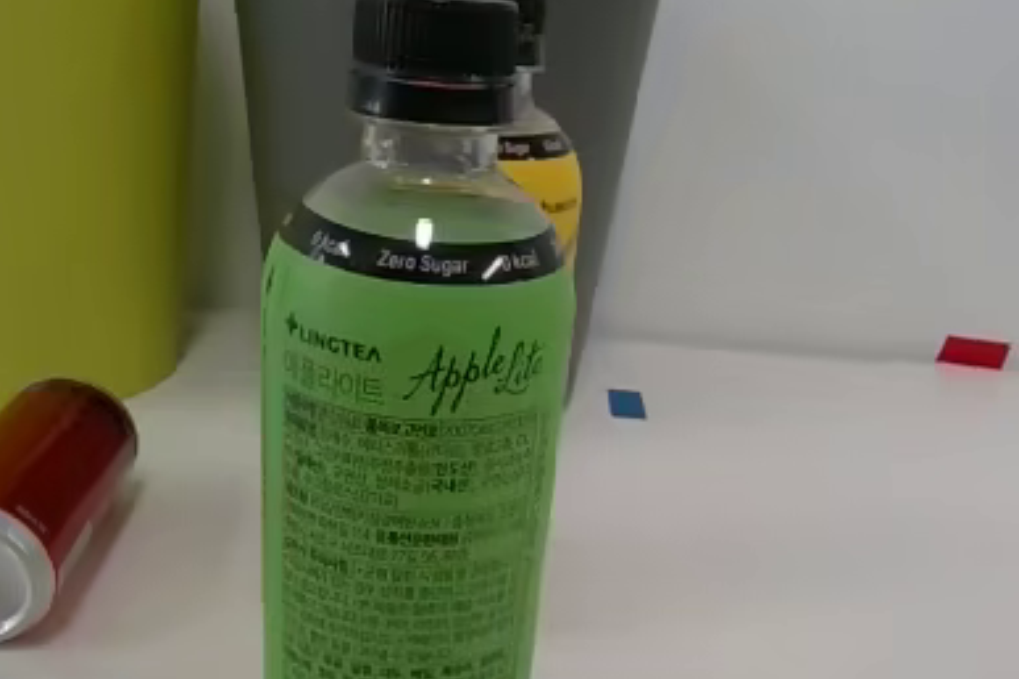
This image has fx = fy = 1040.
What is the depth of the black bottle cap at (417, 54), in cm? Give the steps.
Physical size ~ 2.8 cm
Edge pixels: (354, 50), (514, 62)
Apparent size = sqrt((514 - 354)**2 + (62 - 50)**2) = 160 px
Distance = focal length * physical size / apparent size = 1040 * 2.8 / 160 = 18.2 cm
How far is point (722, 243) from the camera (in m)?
0.629
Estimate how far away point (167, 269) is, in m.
0.509
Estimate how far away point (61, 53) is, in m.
0.405
